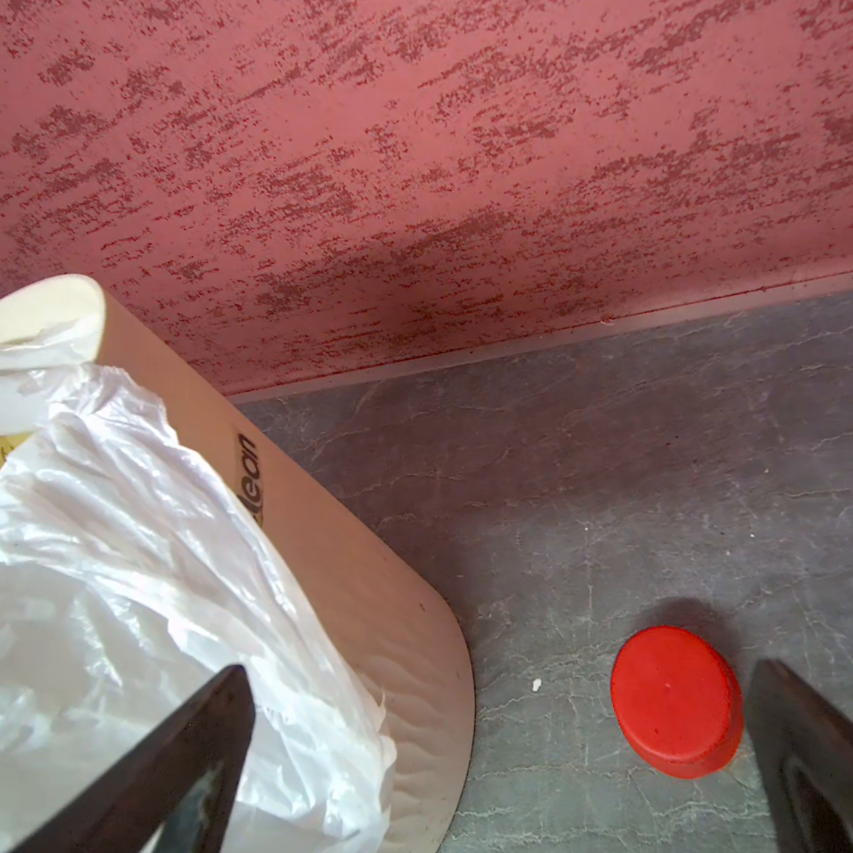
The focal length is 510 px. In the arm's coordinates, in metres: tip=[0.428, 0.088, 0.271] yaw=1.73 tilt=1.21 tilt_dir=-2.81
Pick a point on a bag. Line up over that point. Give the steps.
Bag: pixel (111, 576)
Spot straight below the gripper: (699, 817)
Gap right in the picture ≈ -0.079 m
Gap up in the picture ≈ 0.023 m
Picture right, in the arm's axes = (cos(yaw), sin(yaw)) = (cos(1.73), sin(1.73)) = (-0.159, 0.987)
Picture up, in the arm's axes = (-sin(yaw), cos(yaw)) = (-0.987, -0.159)
Move = gap right × picture right + gap up × picture up = -0.079 × (-0.159, 0.987) + 0.023 × (-0.987, -0.159) = (-0.010, -0.082) m
New position = tip + move = (0.428, 0.088) + (-0.010, -0.082) = (0.418, 0.006) m
Length of the move = √((-0.010)² + (-0.082)²) = 0.083 m
Lined up to begin with (within 0.02 m)? 0.083 ≥ 0.02, so no
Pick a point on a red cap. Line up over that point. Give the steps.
Red cap: pixel (672, 684)
Spot straight below the gripper: (699, 817)
Gap right in the picture ≈ 0.002 m
Gap up in the picture ≈ 0.053 m
Picture right, in the arm's axes = (cos(yaw), sin(yaw)) = (cos(1.73), sin(1.73)) = (-0.159, 0.987)
Picture up, in the arm's axes = (-sin(yaw), cos(yaw)) = (-0.987, -0.159)
Move = gap right × picture right + gap up × picture up = 0.002 × (-0.159, 0.987) + 0.053 × (-0.987, -0.159) = (-0.053, -0.006) m
New position = tip + move = (0.428, 0.088) + (-0.053, -0.006) = (0.375, 0.082) m
Length of the move = √((-0.053)² + (-0.006)²) = 0.053 m
Lined up to begin with (within 0.02 m)? 0.053 ≥ 0.02, so no
